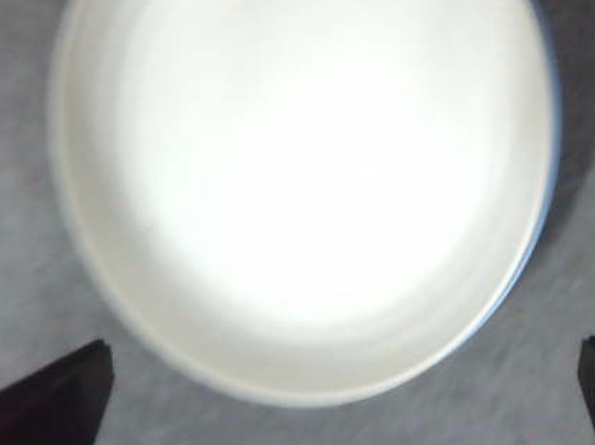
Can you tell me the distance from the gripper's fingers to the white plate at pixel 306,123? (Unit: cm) Distance is 15.7 cm.
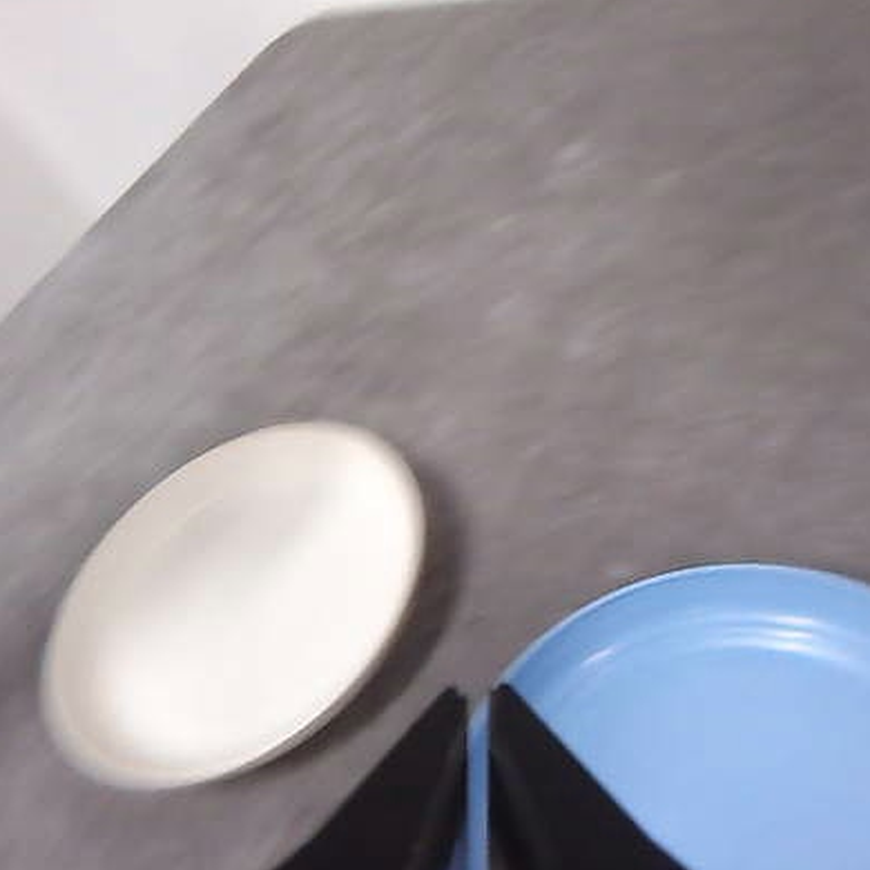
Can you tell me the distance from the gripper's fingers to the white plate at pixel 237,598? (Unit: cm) Distance is 39.4 cm.
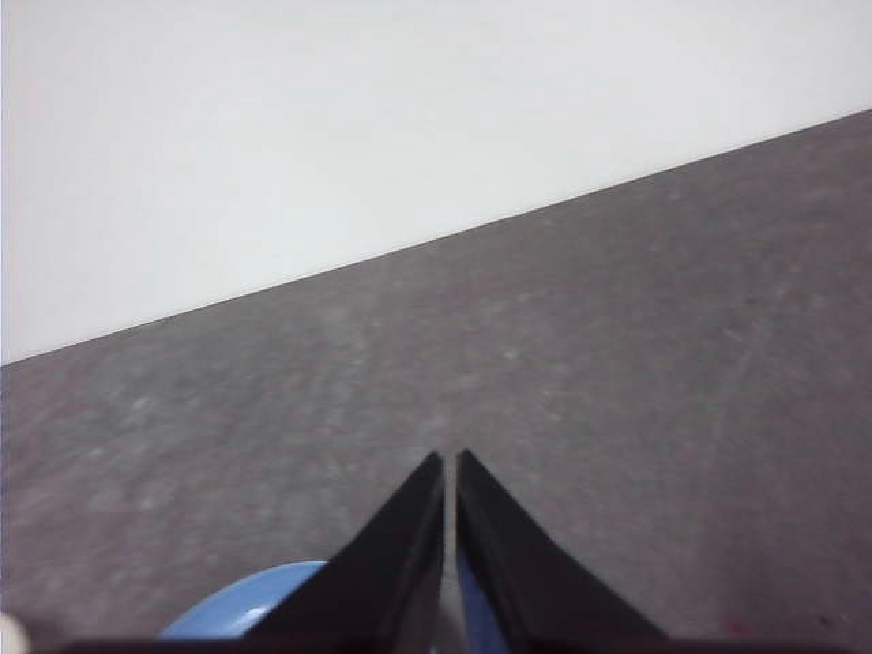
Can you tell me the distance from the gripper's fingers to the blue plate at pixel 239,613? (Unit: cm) Distance is 30.6 cm.
